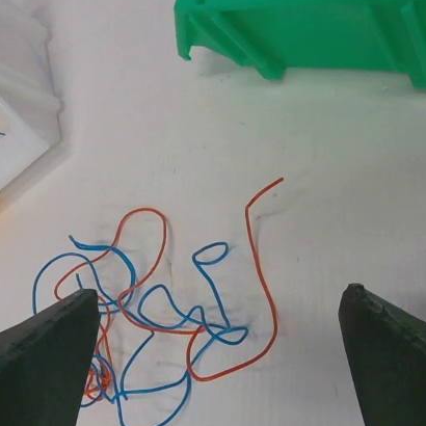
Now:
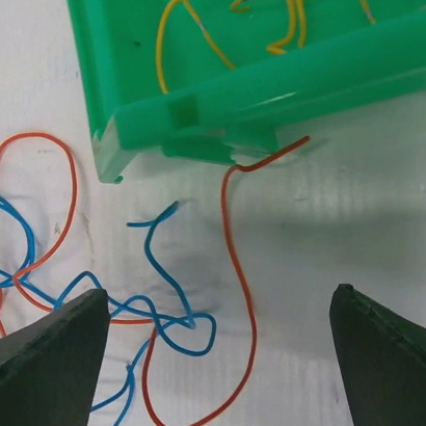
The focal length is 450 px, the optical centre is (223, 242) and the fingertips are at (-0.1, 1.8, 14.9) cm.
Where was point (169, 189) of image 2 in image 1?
[222, 238]
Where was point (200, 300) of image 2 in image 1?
[240, 316]
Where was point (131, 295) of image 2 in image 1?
[194, 314]
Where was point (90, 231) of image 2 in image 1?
[172, 271]
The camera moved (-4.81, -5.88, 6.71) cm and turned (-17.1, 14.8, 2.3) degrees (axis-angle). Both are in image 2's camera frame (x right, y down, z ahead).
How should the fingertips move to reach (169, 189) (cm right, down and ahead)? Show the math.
In image 1: (222, 238)
Lens distortion: small
Without the rotation = (222, 238) rotated by (17.1, -14.8, -2.3) degrees = (96, 98)
Disparity in y = 98 - 189 = -91 px
Pixels from centre = 98 - 242 = -144 px
Depth = (focal length · move down - pixels from centre · move ahead) / disparity = (450 · (-5.88) - (-144) · 6.71) / (-91) = (-2646 - (-966.24)) / (-91) = -1679.76 / (-91) = 18.5 cm
Right of the camera = (x - centre x) · depth / focal length = (169 - 223) · 18.5 / 450 = -2.2 cm
Down from the camera = (y - centre y) · depth / focal length = (189 - 242) · 18.5 / 450 = -2.2 cm
From the fingertips = (right, down, depth) - fingertips = (-2.2, -2.2, 18.5) - (-0.1, 1.8, 14.9) = (-2.1, -4.0, 3.6) cm
Between the fingers? no
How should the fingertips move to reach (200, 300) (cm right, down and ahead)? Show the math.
In image 1: (240, 316)
Lens distortion: small
Without the rotation = (240, 316) rotated by (17.1, -14.8, -2.3) degrees = (122, 182)
Disparity in y = 182 - 300 = -118 px
Pixels from centre = 182 - 242 = -60 px
Depth = (focal length · move down - pixels from centre · move ahead) / disparity = (450 · (-5.88) - (-60) · 6.71) / (-118) = (-2646 - (-402.6)) / (-118) = -2243.4 / (-118) = 19.0 cm
Right of the camera = (x - centre x) · depth / focal length = (200 - 223) · 19.0 / 450 = -1.0 cm
Down from the camera = (y - centre y) · depth / focal length = (300 - 242) · 19.0 / 450 = 2.4 cm
From the fingertips = (right, down, depth) - fingertips = (-1.0, 2.4, 19.0) - (-0.1, 1.8, 14.9) = (-0.9, 0.6, 4.1) cm
Between the fingers? no
